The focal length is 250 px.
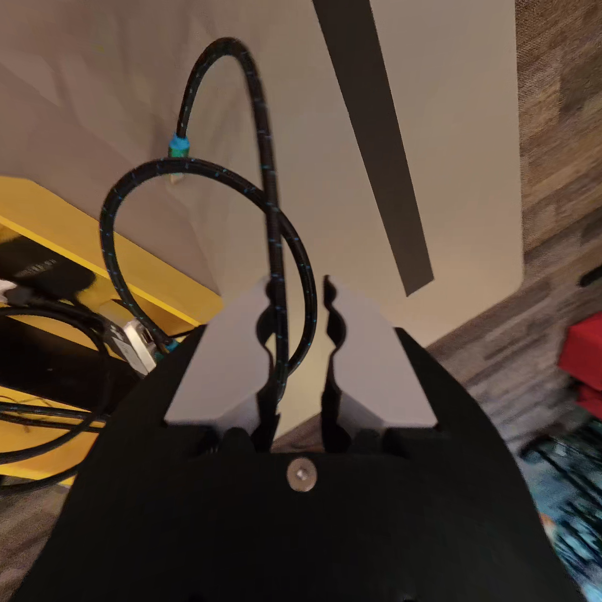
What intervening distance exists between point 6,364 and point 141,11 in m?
0.302

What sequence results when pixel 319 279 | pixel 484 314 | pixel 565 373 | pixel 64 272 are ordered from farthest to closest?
1. pixel 565 373
2. pixel 484 314
3. pixel 319 279
4. pixel 64 272

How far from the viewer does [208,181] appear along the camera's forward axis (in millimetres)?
245

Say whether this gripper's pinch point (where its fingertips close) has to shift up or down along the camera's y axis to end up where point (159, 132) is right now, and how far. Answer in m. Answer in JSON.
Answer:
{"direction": "up", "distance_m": 0.132}

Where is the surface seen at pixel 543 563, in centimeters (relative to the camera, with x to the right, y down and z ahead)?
(4.1, 4.4, 4.2)

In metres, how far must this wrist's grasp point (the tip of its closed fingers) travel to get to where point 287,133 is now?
0.174

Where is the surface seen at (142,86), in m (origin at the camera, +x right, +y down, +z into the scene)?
(-0.128, -0.174, 0.205)

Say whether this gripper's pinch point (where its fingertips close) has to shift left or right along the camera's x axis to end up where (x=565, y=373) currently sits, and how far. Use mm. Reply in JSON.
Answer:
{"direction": "right", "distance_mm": 2172}

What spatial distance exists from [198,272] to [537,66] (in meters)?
1.437

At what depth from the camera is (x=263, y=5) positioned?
0.202 meters

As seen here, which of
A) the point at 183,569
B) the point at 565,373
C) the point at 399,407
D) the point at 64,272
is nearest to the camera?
the point at 183,569

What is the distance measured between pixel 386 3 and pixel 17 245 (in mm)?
379

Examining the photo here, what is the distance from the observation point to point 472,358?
5.422 feet

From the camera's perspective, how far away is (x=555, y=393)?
7.199 feet

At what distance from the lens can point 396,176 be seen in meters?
0.289

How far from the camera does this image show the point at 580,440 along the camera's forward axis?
2.719m

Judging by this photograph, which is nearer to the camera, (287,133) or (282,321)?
(282,321)

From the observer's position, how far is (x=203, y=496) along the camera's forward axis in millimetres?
46

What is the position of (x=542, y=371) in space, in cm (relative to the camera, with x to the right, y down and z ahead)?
(187.3, 54.3, 195.8)

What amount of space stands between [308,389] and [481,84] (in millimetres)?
434

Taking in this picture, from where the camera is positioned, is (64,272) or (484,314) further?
(484,314)

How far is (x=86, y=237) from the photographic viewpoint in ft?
0.619

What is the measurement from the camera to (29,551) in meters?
1.389

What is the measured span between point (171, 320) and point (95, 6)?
0.853 ft

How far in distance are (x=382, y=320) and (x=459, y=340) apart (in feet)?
5.662

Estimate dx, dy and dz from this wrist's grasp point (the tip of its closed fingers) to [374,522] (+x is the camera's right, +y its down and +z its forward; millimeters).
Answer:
(12, 53, -109)

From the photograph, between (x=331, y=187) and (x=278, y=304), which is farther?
(x=331, y=187)
